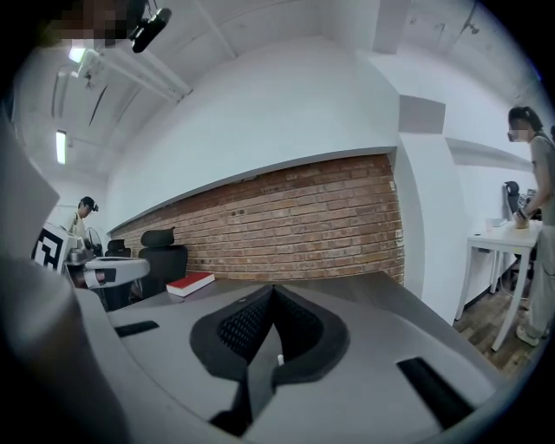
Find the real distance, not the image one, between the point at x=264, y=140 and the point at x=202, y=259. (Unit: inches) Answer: approximately 43.2 inches
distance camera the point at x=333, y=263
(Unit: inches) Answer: approximately 30.5 inches
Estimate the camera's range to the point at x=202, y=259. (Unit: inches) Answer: approximately 42.4 inches
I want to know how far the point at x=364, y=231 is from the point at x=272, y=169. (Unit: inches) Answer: approximately 28.0 inches
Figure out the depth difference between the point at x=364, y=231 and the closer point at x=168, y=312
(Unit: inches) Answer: approximately 12.3 inches
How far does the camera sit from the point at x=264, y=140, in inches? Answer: approximately 30.1 inches
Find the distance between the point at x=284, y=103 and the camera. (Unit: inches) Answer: approximately 28.5 inches
